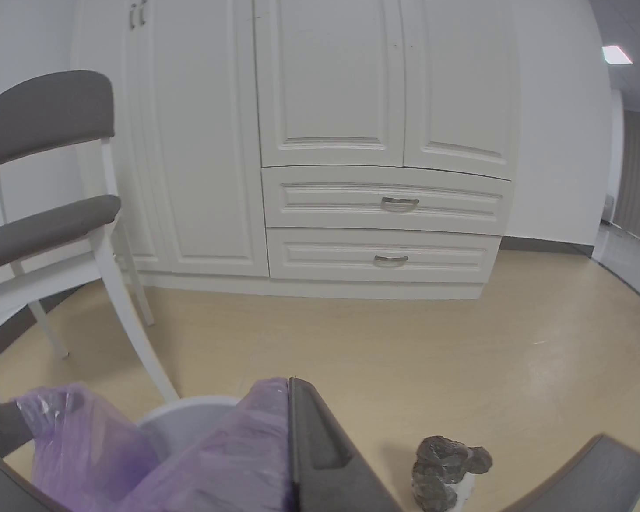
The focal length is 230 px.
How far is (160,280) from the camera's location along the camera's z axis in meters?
0.794

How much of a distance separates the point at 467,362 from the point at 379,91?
2.465ft

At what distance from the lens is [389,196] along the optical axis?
2.075ft

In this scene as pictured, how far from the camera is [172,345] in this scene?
543 millimetres

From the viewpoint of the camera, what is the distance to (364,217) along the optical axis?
2.167 ft

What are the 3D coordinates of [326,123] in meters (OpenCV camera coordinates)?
(0.026, -0.355, 0.563)

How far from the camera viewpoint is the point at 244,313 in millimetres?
709

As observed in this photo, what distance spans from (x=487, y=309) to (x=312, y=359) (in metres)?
0.668

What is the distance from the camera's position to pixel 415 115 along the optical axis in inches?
21.64

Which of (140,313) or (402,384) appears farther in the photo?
(140,313)

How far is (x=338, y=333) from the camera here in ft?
2.109

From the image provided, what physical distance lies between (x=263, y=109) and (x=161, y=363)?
0.751m

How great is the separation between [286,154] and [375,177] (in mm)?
255

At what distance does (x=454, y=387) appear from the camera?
1.524 ft

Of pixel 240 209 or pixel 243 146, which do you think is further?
pixel 240 209

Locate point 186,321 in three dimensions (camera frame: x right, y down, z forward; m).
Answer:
(-0.431, 0.216, 0.642)

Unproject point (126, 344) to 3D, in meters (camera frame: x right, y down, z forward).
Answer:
(-0.583, 0.273, 0.509)

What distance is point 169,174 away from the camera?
0.611 m

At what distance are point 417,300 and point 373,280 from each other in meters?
0.198

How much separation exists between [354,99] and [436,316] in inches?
27.53

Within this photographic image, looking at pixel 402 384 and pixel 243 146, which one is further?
pixel 243 146
